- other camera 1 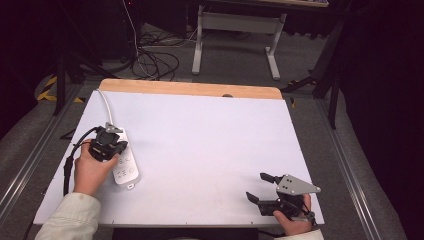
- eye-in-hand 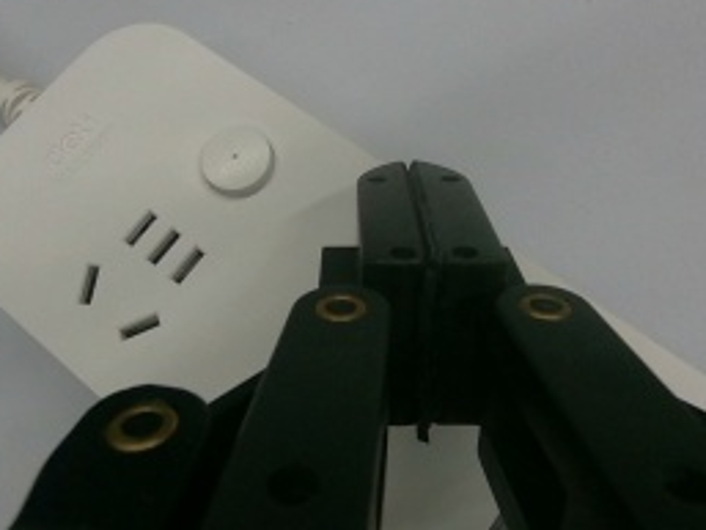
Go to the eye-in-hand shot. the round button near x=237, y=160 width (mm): 14
